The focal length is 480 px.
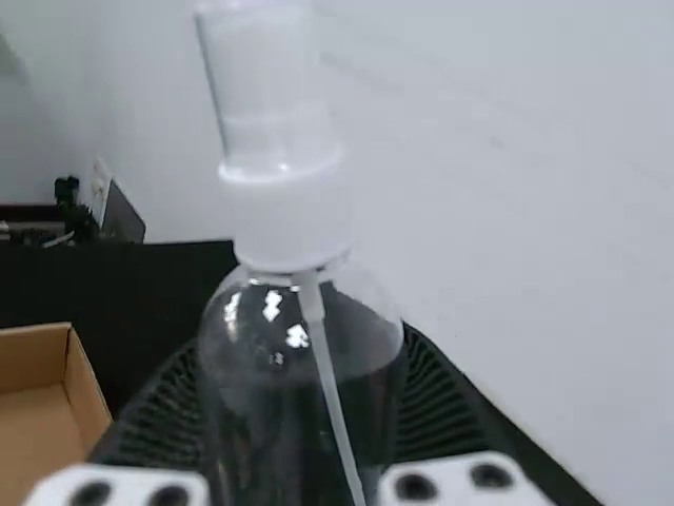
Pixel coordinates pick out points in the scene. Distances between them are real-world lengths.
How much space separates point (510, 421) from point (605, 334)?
0.12 m

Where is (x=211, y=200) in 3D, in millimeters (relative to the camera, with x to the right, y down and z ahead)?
(-203, -79, 817)

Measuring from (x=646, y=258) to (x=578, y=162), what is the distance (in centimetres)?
9.4

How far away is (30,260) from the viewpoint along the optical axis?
0.44m

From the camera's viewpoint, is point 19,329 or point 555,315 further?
point 555,315

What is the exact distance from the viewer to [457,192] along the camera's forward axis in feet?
1.62

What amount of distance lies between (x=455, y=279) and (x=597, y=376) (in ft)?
0.51

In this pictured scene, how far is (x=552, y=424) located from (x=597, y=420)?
0.04 m

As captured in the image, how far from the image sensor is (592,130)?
397mm

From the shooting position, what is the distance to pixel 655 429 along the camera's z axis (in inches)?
15.53

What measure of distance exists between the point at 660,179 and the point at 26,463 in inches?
18.89

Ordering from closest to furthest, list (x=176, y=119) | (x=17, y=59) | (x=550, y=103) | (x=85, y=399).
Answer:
(x=85, y=399) → (x=550, y=103) → (x=176, y=119) → (x=17, y=59)

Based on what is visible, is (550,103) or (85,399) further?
(550,103)

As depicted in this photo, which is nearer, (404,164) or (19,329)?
(19,329)

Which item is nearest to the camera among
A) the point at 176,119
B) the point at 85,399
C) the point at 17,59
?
the point at 85,399

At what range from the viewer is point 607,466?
42.0 cm

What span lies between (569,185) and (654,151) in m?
0.07

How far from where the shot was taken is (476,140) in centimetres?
47.5

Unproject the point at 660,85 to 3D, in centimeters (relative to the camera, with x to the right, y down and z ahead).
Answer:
(24.9, -12.1, 35.9)

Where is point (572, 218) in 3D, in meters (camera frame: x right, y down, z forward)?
(0.211, -0.025, 0.419)

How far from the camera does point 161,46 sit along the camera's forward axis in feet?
2.89

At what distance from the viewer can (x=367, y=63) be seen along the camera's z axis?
1.850ft

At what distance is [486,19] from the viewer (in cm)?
45.7
